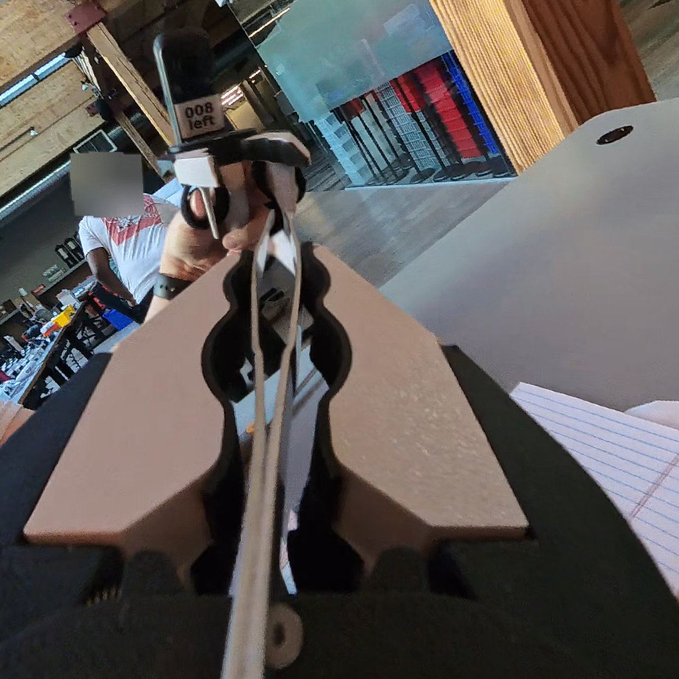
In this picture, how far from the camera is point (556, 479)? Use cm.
7.7 cm

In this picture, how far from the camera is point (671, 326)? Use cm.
32.1 cm

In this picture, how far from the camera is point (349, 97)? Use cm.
421.7 cm

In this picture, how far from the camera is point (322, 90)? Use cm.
445.3 cm

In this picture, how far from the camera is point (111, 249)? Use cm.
193.7 cm

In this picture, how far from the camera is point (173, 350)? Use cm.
9.2 cm

